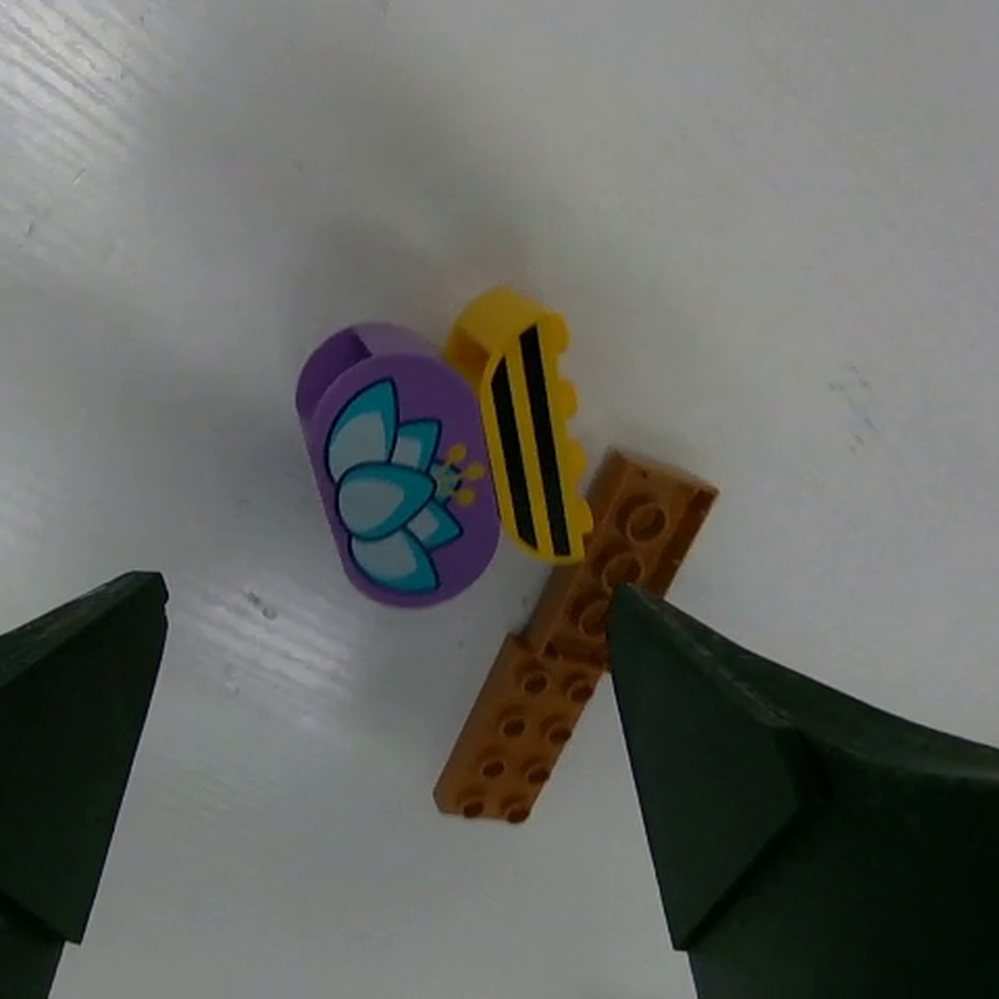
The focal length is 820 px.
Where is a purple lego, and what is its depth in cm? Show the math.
Pixel: (388, 415)
Edges: (319, 484), (484, 441)
Apparent span = √((484 - 319)² + (484 - 441)²) = 171 px
Real span ≈ 3.8 cm
Distance = focal length × real span / apparent span = 820 × 3.8 / 171 = 18.2 cm
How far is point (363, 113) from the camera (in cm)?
17.8
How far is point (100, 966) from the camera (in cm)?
26.2
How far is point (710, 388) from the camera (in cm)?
22.7
